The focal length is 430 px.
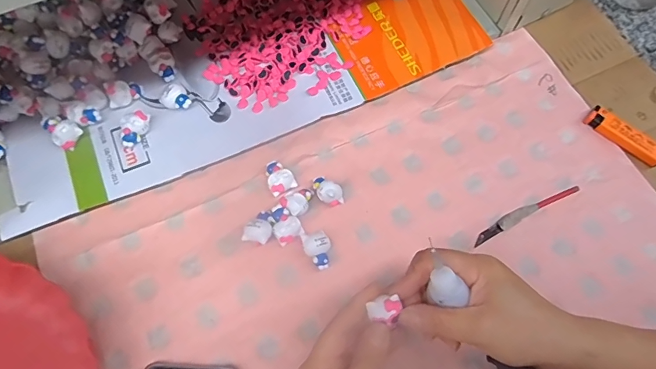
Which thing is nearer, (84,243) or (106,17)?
(84,243)

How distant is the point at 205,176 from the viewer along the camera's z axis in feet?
1.391

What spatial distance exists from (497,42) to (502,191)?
18.3cm

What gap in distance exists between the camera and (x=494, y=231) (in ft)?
1.339

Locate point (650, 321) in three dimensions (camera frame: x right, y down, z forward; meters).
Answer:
(0.283, 0.120, 0.378)

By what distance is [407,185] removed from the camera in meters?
0.422

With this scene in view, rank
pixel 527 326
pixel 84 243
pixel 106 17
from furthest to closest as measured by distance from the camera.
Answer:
1. pixel 106 17
2. pixel 84 243
3. pixel 527 326

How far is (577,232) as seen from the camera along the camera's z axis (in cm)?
40.8

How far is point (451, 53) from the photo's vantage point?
0.468m

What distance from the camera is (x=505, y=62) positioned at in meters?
0.483

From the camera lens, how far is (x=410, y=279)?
1.043 feet

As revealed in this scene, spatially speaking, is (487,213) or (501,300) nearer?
(501,300)

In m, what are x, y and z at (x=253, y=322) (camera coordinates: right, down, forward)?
(-0.065, 0.121, 0.378)

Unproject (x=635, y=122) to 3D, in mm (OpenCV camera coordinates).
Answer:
(331, -66, 463)

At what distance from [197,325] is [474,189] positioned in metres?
0.289

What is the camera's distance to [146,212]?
1.331ft

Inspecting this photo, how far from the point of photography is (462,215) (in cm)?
41.5

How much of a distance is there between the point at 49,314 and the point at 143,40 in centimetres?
27.2

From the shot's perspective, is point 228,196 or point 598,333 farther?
point 228,196

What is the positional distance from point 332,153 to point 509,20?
0.254 meters

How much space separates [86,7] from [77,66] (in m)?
0.059

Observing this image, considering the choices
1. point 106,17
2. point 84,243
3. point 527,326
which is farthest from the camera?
point 106,17

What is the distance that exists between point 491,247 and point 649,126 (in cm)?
23.1
